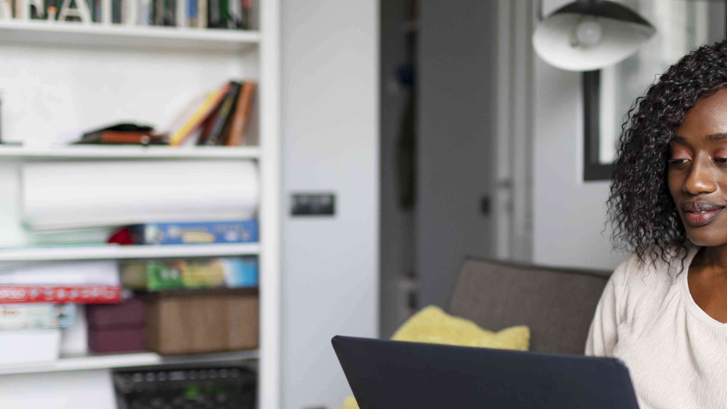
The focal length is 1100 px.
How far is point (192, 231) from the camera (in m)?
3.051
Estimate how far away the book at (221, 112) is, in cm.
309.4
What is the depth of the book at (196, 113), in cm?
305.5
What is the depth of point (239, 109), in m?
3.117
